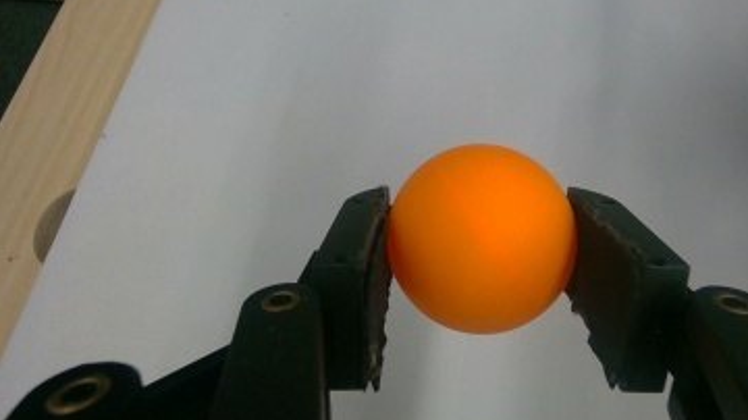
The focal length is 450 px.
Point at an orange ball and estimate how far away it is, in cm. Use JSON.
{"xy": [483, 225], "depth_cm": 7.5}
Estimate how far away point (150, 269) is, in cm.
22.9
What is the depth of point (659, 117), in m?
0.230
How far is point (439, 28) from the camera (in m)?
0.257
